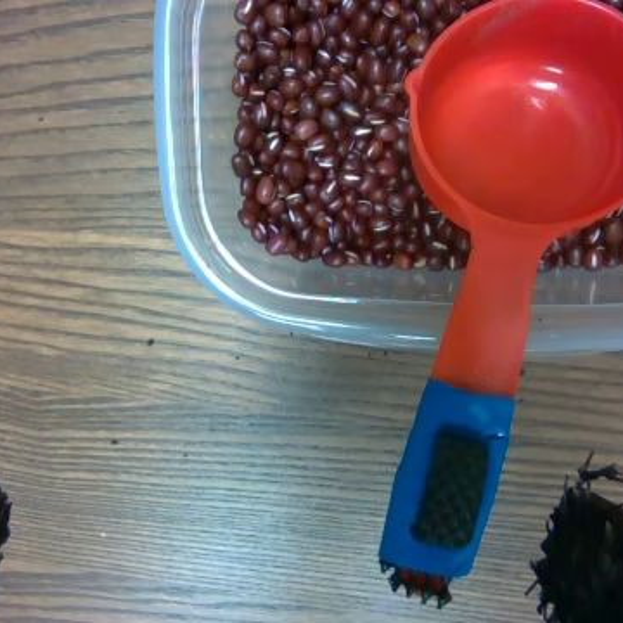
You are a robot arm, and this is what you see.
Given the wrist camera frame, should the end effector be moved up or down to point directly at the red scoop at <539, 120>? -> up
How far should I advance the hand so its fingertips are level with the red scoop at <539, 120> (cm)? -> 9.4
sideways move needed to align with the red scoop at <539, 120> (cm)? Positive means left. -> -7.2
